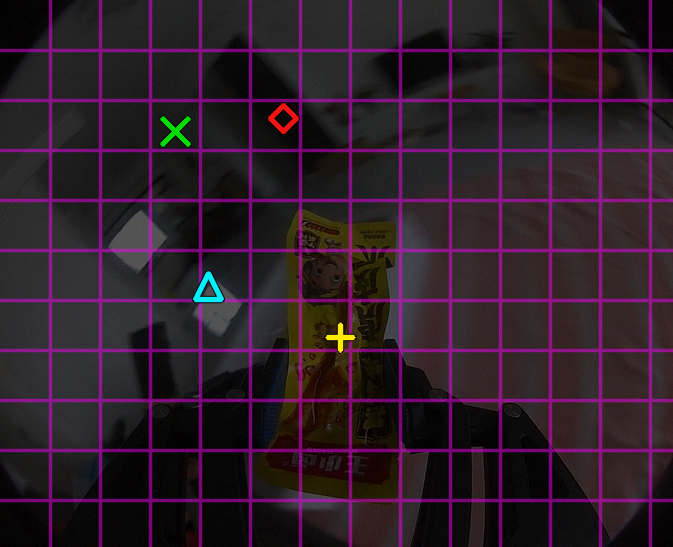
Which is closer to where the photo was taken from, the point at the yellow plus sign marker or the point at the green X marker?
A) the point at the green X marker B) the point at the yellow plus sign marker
B
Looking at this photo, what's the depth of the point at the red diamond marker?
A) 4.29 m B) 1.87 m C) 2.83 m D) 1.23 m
C
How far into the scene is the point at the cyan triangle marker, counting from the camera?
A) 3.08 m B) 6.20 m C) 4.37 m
A
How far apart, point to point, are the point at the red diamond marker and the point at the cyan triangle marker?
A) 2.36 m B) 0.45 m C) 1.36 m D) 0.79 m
A
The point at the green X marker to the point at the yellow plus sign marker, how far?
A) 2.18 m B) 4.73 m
B
